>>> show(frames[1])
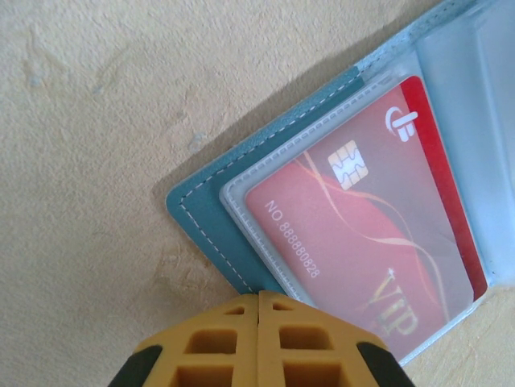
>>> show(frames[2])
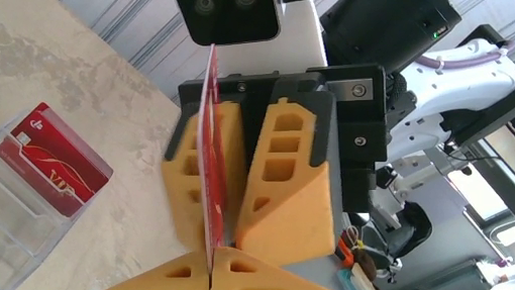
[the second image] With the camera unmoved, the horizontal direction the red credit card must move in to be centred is right.
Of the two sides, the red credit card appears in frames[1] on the right.
